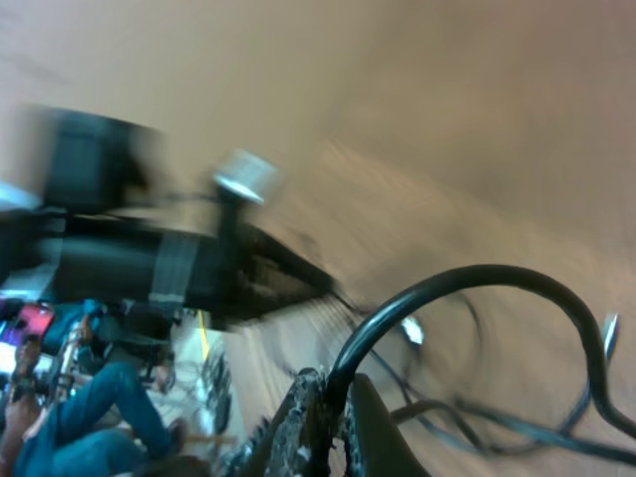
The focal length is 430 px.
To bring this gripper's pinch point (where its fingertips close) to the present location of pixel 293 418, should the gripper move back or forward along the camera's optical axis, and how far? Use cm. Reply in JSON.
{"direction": "back", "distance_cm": 2.5}

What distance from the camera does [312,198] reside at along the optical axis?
0.860m

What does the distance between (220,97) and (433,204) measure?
50.4 cm

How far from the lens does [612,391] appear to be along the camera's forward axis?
0.913 ft

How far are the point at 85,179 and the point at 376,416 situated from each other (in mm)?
276

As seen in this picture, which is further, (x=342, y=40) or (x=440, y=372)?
(x=342, y=40)

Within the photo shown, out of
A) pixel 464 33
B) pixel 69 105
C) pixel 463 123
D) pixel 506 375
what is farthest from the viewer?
pixel 69 105

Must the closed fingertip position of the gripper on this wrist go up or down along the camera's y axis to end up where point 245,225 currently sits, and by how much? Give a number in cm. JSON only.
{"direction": "up", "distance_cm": 4.4}

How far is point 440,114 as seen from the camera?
625mm

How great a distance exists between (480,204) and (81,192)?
37.9 centimetres

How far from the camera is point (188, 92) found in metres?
0.817

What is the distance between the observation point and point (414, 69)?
0.769 meters

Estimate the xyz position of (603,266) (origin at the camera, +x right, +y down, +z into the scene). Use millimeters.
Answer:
(226, 23, 324)

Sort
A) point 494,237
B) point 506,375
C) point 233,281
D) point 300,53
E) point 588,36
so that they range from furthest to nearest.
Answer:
1. point 300,53
2. point 588,36
3. point 494,237
4. point 506,375
5. point 233,281

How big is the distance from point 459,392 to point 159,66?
28.93 inches

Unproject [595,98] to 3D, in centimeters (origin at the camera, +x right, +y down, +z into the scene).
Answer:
(27.7, -13.9, 40.8)

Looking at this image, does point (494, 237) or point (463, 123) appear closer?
point (494, 237)

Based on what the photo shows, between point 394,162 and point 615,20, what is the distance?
0.325 meters

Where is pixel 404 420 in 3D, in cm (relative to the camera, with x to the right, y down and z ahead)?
(8.4, 17.6, 40.9)

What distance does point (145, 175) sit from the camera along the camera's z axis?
11.96 inches

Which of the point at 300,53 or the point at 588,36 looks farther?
the point at 300,53

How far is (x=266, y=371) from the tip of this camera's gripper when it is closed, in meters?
0.604

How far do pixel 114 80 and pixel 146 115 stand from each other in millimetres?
76

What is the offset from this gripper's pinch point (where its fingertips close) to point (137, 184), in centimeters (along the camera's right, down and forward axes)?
(-12.8, -7.1, 20.5)

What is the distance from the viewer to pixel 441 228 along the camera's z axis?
1.641ft

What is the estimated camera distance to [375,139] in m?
0.753

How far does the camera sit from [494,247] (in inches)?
16.65
